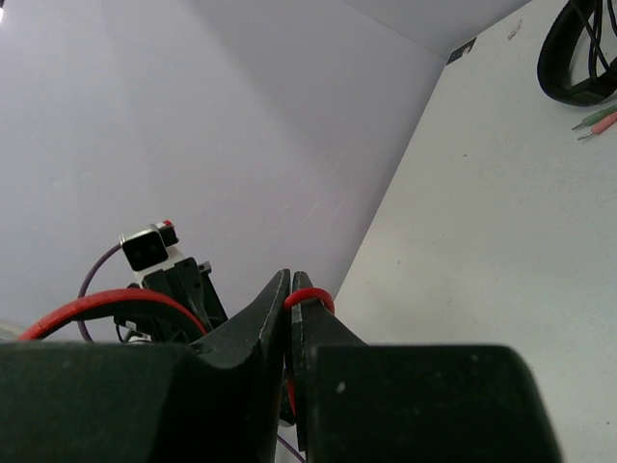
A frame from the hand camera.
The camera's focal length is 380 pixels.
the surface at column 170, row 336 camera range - 390 mm.
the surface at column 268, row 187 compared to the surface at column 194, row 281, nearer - The surface at column 194, row 281.
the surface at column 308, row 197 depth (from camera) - 939 mm.
